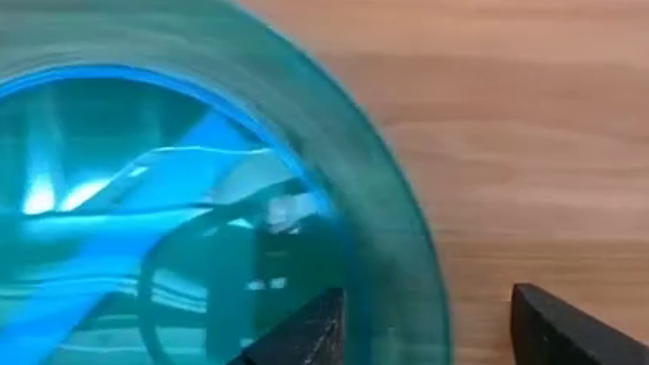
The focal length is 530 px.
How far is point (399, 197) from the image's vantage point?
11.4 cm

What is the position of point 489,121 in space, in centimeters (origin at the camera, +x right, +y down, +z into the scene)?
(3.5, -1.3, 11.0)

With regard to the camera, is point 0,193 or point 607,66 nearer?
point 607,66

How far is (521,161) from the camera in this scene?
0.109 metres

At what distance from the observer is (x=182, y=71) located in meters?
0.121

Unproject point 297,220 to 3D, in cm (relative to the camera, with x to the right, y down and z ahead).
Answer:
(-0.6, 0.8, 11.7)

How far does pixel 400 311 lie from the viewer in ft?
0.374

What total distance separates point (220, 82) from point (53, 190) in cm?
4.5

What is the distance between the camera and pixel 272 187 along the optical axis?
11.8 cm

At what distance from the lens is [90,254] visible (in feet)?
0.403

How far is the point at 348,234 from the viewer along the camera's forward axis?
0.115 meters

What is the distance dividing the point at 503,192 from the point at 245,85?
60 mm

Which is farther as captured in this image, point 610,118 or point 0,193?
point 0,193

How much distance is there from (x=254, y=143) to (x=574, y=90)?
0.224 feet

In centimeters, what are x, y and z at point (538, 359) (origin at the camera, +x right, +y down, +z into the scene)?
(3.6, 3.0, 8.4)

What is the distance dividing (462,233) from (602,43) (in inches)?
1.90

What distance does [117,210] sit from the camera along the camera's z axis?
12.2 centimetres

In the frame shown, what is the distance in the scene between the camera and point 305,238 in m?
0.117

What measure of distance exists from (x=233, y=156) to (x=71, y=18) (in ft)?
0.155

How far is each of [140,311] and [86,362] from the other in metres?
0.018

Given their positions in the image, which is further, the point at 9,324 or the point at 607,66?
the point at 9,324
